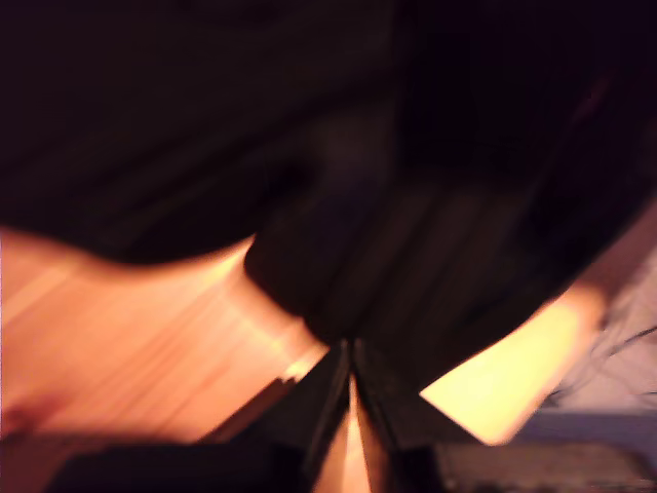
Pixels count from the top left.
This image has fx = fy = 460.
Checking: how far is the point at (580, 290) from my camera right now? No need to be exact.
23 cm from the camera.
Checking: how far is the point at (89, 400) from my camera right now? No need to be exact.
18 cm from the camera.
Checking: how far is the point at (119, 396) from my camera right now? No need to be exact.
19 cm from the camera.
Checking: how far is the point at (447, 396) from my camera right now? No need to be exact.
21 cm from the camera.
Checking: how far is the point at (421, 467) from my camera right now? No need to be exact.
6 cm from the camera.
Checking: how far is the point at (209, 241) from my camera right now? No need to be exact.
20 cm from the camera.
